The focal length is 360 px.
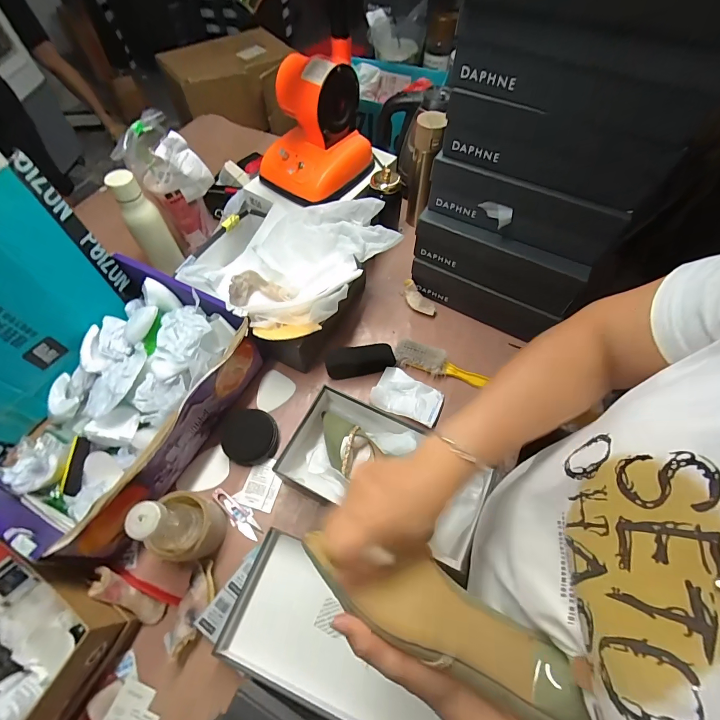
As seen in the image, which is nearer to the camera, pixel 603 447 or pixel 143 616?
pixel 603 447

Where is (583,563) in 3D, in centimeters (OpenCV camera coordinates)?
(14.6, 13.3, 23.8)

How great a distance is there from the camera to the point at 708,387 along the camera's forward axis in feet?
0.700

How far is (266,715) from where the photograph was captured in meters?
0.406

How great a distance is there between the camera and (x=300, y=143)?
0.739m

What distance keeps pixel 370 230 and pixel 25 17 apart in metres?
2.097

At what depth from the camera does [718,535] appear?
17.6 centimetres

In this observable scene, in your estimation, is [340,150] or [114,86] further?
[114,86]

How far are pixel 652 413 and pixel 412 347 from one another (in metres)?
0.468

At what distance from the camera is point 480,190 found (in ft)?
1.884

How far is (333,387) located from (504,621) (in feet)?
1.522

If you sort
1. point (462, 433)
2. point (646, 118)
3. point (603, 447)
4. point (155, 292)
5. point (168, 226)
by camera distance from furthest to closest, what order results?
point (168, 226), point (155, 292), point (646, 118), point (462, 433), point (603, 447)

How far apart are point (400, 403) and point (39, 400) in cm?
62.3

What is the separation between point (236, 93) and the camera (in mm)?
1315

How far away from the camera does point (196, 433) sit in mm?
586

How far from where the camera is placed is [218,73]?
1270mm

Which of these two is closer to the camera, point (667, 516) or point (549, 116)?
point (667, 516)

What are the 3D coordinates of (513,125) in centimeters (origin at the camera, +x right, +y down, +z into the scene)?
(20.6, -31.4, 48.8)

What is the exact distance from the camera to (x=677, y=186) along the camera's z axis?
0.685 metres

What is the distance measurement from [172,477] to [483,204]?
0.665 m

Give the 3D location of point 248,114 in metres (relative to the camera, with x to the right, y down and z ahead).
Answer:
(-0.431, -0.952, 1.415)

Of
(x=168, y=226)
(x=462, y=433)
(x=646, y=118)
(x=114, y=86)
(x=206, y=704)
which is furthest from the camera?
(x=114, y=86)

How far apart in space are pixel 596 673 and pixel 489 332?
0.594 metres
